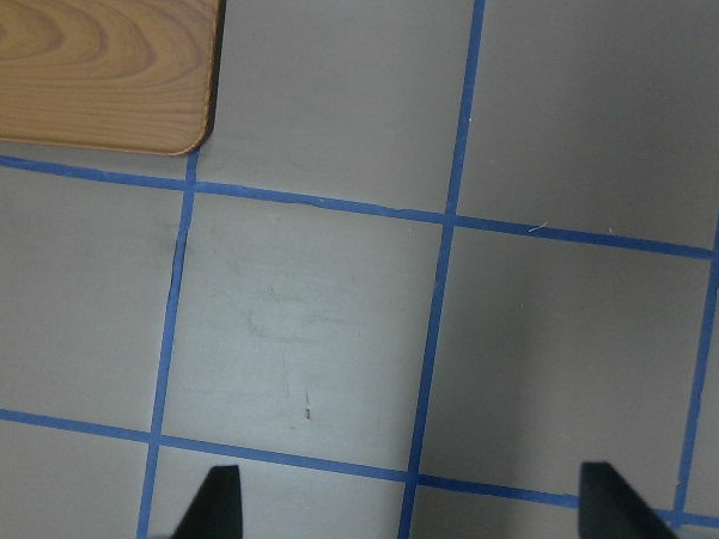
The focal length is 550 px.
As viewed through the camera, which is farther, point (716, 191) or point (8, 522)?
point (8, 522)

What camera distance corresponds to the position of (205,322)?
0.52 metres

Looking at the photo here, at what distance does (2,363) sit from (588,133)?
585 millimetres

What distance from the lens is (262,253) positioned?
1.683ft

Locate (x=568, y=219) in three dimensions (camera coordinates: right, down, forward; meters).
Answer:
(0.189, -0.045, 0.499)

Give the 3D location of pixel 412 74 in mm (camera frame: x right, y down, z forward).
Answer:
(48, -178, 506)

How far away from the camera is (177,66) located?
0.52 m

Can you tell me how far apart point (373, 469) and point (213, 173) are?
0.31 meters

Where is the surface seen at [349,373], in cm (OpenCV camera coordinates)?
(-0.9, 9.6, 50.9)

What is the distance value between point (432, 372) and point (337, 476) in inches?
5.12

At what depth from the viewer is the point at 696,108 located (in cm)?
49.3

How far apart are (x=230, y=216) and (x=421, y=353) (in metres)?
0.22

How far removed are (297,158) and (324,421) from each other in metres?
0.24

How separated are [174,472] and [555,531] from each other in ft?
1.17

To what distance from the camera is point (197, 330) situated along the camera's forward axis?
516 mm

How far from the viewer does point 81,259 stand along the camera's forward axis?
0.52 metres

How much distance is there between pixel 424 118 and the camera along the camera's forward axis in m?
0.51

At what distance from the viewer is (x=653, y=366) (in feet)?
1.62

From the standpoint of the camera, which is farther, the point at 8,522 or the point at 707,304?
the point at 8,522

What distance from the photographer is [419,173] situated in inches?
19.90
